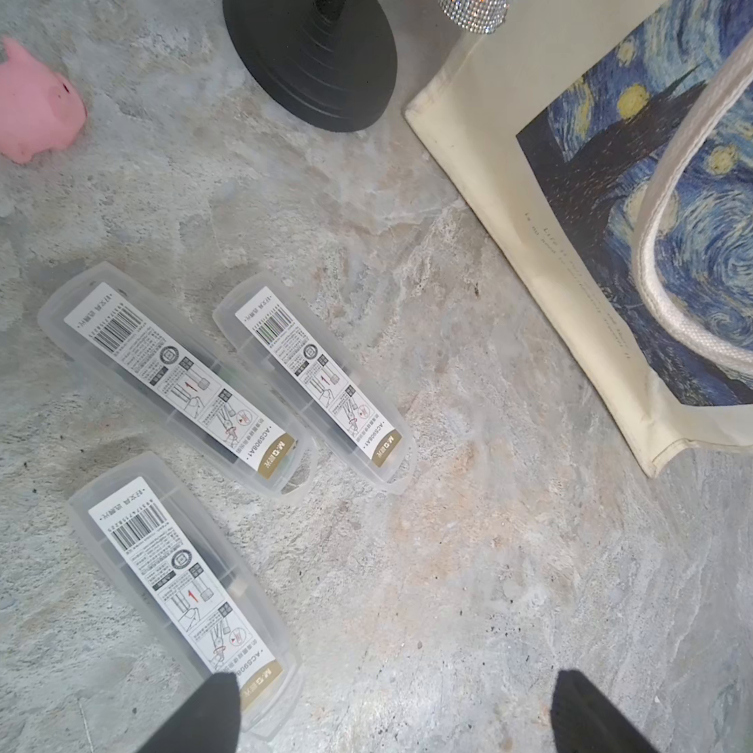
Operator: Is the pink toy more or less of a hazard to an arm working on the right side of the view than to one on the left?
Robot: less
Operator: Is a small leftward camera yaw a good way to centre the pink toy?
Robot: yes
